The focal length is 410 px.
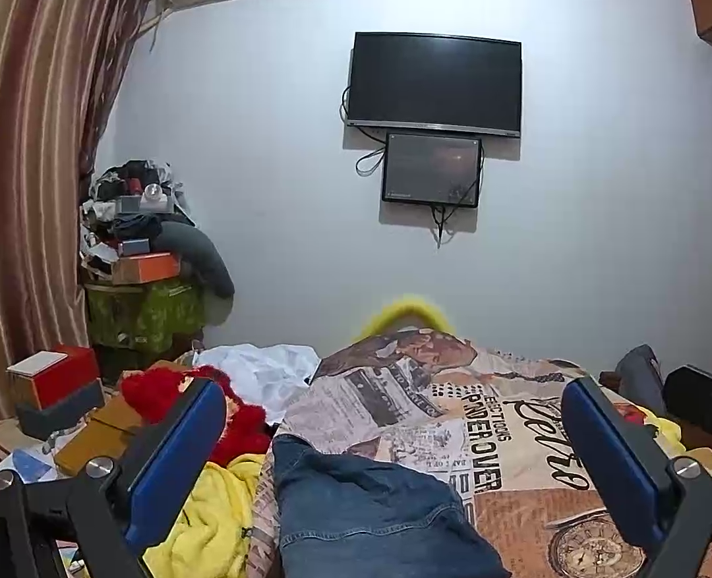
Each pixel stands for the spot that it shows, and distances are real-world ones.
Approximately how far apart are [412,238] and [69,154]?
1.639m

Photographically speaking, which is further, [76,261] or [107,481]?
[76,261]

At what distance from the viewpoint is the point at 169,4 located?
5.586 ft

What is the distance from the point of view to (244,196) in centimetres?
182.7

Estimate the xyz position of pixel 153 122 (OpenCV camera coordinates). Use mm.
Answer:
(-1102, -861, 1846)

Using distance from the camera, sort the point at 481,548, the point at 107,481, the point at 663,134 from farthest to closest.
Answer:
the point at 663,134, the point at 481,548, the point at 107,481

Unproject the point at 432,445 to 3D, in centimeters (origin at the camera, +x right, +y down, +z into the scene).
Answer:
(12.7, 27.3, 66.0)

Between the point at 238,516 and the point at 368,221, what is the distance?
1.437 metres

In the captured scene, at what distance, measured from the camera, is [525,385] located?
0.874 m

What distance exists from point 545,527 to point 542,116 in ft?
5.362

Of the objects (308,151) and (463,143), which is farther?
(308,151)

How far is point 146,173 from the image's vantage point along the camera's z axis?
5.694ft

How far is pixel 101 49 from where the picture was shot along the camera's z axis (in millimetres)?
1529

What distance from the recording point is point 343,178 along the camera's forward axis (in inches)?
68.33

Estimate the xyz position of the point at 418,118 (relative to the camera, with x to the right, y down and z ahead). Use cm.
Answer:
(25.0, -70.5, 156.6)

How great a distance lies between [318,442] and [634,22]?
2.223 metres

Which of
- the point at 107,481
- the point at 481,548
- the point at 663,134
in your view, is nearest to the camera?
the point at 107,481

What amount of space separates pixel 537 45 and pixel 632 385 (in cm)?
161.5

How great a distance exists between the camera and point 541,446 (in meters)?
0.589

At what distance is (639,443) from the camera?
0.078m

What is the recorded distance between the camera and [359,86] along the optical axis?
5.188 ft

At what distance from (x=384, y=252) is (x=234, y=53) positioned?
1.249m
